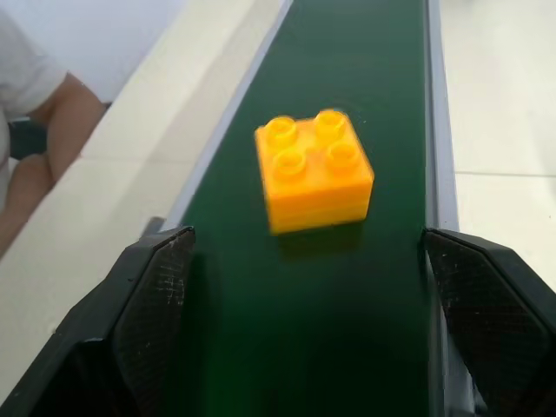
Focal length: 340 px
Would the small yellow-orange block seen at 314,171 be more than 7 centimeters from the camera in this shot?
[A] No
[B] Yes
[B]
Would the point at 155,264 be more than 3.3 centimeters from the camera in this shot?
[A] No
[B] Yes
[B]
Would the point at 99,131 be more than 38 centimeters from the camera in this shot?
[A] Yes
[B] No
[B]
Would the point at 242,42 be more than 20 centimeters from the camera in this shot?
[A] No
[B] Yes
[B]
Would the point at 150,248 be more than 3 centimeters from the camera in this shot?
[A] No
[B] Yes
[B]
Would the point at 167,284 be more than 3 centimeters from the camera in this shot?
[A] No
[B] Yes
[B]
